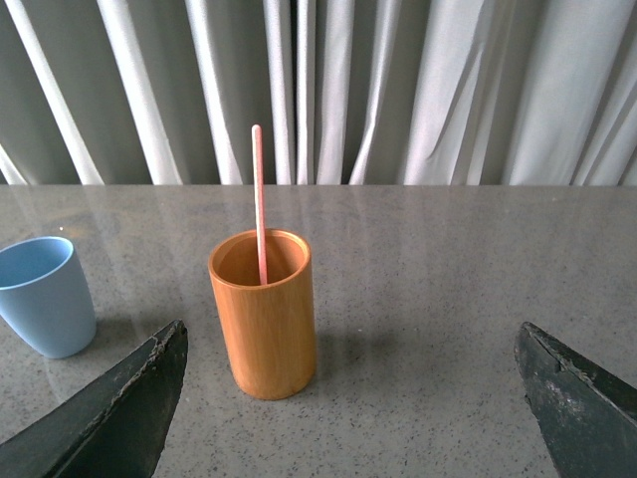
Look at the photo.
Pixel 470,194 is how far from the camera (centimetres)? Format: JSON
Answer:
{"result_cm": 66.8}
For my depth test, please say which of pixel 60,402 and pixel 341,90 is the farther object. Format: JSON
Answer:
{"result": "pixel 341,90"}
Is pixel 255,262 farther from the camera than pixel 102,86, or is it the other way around? Format: JSON
Answer:
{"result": "pixel 102,86"}
Need depth of pixel 237,172 from the camera. Use centimetres. Format: JSON
Answer:
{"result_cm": 69.9}
i need the depth for pixel 208,215
Use centimetres. Format: JSON
Answer:
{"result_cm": 62.4}
If you measured straight from pixel 470,194 to pixel 60,402 with a ruler, what would you get (centimetres)? Format: JSON
Answer:
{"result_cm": 62.3}
